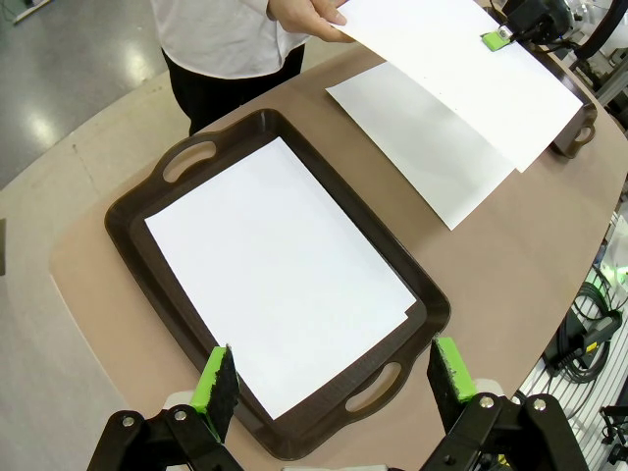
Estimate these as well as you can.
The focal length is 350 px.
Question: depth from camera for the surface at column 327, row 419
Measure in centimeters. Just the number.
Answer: 39.5

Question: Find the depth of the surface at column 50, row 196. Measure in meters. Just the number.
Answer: 1.193

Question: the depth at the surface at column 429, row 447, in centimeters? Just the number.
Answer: 40.7

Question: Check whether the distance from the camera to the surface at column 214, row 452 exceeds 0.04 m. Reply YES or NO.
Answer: YES

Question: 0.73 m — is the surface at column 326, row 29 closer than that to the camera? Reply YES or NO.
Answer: YES

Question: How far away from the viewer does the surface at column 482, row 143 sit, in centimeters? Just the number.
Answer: 55.3

